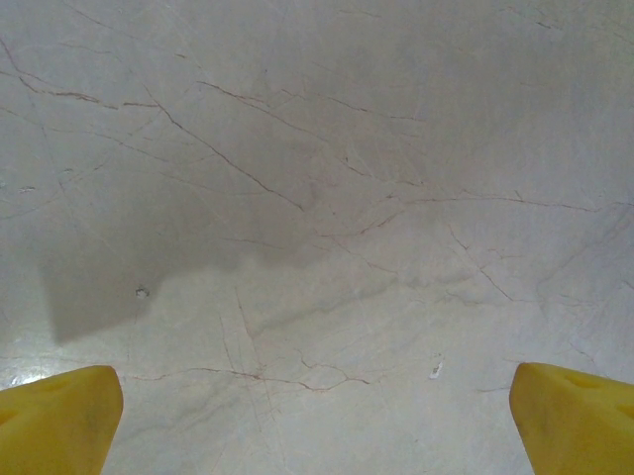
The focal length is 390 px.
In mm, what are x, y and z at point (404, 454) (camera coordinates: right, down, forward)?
(45, 105, 188)

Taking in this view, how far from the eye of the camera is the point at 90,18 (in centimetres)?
11.3

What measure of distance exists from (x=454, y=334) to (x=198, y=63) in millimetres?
160

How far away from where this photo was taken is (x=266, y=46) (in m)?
0.133

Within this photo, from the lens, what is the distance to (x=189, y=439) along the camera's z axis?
14.5 cm

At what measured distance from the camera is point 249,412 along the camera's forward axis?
15.2cm

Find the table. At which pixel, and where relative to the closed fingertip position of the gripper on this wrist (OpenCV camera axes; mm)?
(317,198), offset (2, -51, 56)

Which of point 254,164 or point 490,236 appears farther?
point 490,236

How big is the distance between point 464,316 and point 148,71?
0.550 feet

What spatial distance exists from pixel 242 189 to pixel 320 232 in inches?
1.36

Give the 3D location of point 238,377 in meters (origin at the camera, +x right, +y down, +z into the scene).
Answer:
(-0.028, 0.053, 0.148)

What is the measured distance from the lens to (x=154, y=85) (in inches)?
4.79

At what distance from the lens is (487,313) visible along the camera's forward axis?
0.193 m

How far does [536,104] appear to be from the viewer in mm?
183

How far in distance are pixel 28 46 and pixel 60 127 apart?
0.074ft

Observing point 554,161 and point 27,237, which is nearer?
point 27,237

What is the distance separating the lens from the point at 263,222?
14.2cm

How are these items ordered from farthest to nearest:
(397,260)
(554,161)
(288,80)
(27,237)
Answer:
(554,161), (397,260), (288,80), (27,237)
